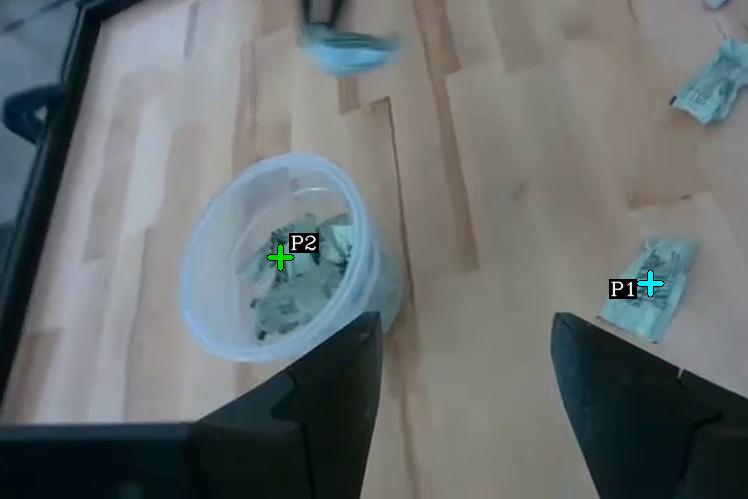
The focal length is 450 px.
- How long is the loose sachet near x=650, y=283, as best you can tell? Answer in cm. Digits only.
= 5.5
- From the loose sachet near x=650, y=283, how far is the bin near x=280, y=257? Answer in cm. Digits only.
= 19.5
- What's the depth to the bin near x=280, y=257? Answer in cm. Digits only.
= 24.6
